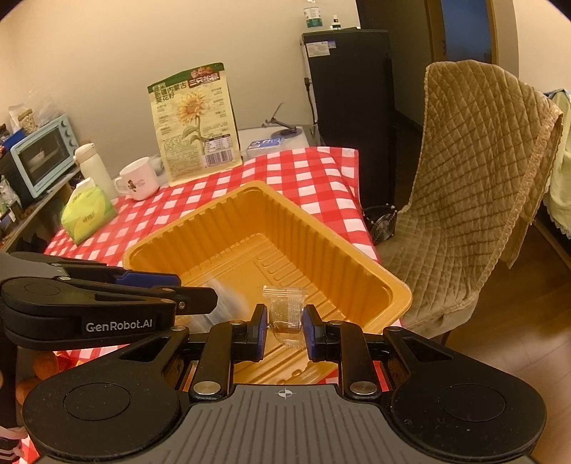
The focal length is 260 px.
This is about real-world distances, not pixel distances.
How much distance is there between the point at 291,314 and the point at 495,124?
601 millimetres

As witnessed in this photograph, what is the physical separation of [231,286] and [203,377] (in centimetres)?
25.9

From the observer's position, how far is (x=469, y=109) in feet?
1.520

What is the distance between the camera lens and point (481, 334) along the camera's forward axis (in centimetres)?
86.6

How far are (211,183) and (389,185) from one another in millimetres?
758

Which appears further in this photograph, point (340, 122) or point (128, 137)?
point (128, 137)

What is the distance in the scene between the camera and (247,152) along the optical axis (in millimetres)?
595

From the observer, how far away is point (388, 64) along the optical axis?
0.712 meters

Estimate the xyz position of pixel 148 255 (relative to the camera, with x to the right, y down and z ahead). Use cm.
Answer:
(-17.9, 1.1, 32.1)

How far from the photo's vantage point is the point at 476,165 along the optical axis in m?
0.499

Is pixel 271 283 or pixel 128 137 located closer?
pixel 271 283

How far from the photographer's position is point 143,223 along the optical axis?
1.604 feet

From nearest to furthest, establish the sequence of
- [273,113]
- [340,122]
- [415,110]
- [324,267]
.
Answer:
1. [324,267]
2. [340,122]
3. [273,113]
4. [415,110]

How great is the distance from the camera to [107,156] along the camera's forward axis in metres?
1.216

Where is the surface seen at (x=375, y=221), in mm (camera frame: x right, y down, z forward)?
(256, -70, 721)

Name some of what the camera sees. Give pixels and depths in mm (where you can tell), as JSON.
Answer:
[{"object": "small clear candy wrapper", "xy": [286, 307]}, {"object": "counter", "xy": [314, 175], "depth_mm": 487}, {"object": "chair", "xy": [478, 178], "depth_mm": 503}, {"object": "tall sunflower-seed bag", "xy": [195, 123], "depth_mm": 540}]

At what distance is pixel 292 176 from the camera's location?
19.72 inches

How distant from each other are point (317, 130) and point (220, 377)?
28.86 inches
